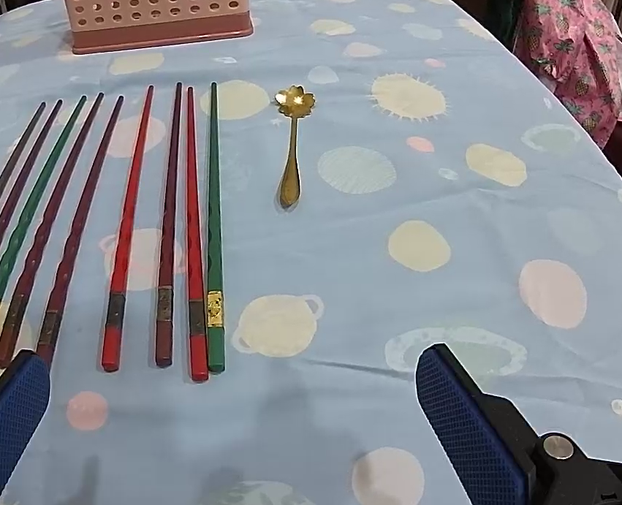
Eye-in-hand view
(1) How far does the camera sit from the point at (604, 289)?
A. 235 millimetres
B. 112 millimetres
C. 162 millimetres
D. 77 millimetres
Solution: A. 235 millimetres
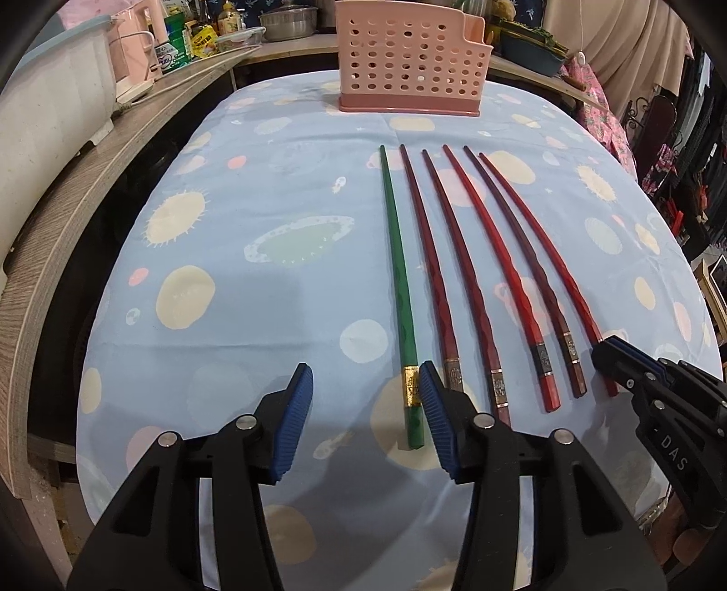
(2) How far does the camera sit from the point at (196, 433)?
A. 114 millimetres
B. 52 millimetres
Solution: A. 114 millimetres
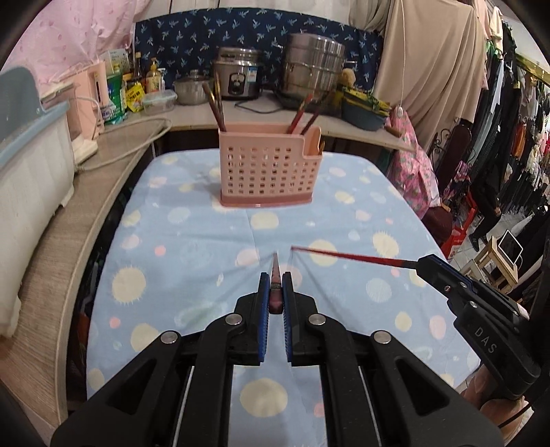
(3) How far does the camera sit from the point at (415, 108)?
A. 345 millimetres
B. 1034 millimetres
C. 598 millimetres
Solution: B. 1034 millimetres
